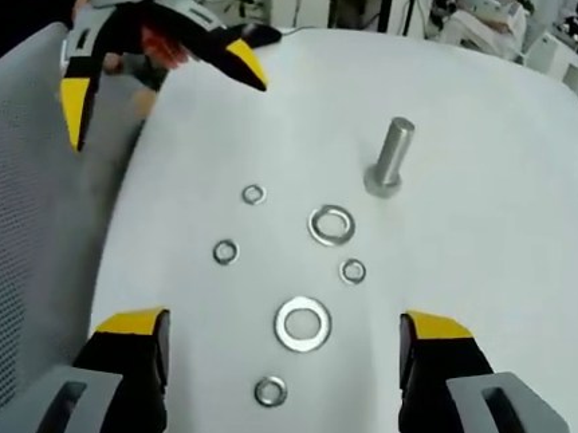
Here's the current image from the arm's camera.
the large washer near (x=302, y=323) camera depth ... 17.0 cm
direct distance the small washer near (x=271, y=390)–pixel (x=463, y=250) ... 17.8 cm
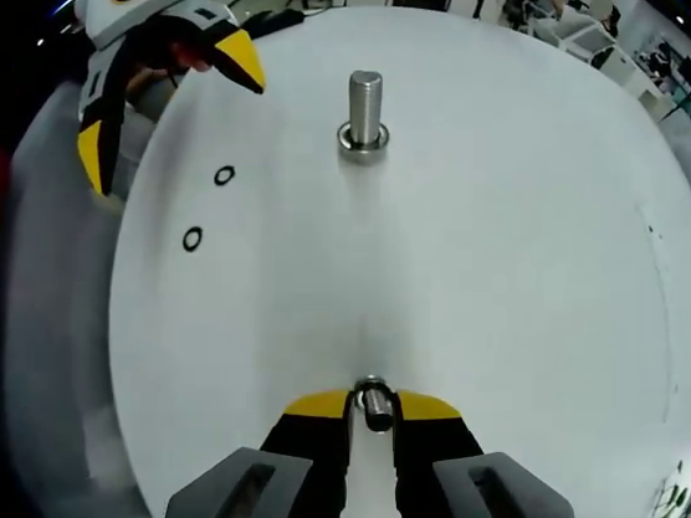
pixel (x=254, y=420) camera depth ... 12.8 cm
direct distance pixel (x=479, y=436)–pixel (x=416, y=373) ... 6.0 cm
